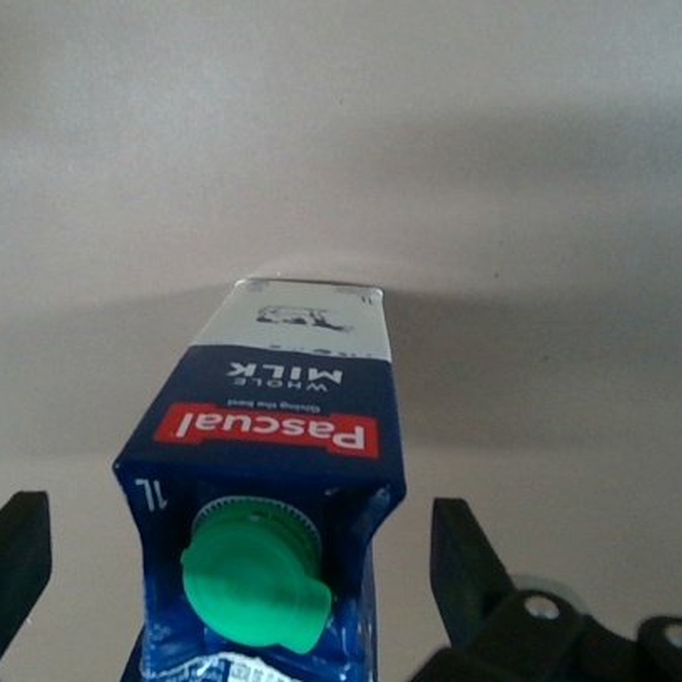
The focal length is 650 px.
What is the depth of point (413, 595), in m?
0.373
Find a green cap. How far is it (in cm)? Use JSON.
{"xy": [249, 564], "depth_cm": 14.5}
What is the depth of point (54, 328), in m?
0.354
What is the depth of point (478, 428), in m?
0.343
